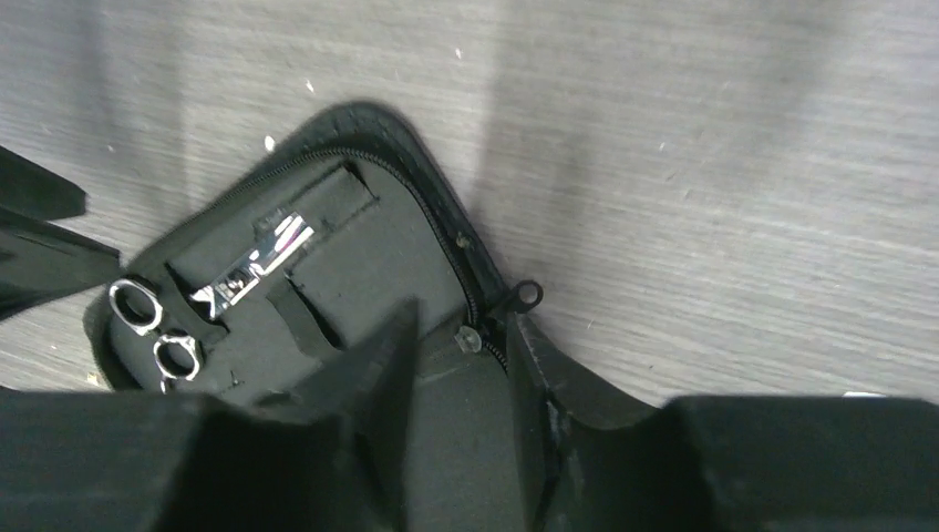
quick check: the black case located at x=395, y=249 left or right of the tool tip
left
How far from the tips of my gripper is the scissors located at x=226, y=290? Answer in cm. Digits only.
12.0
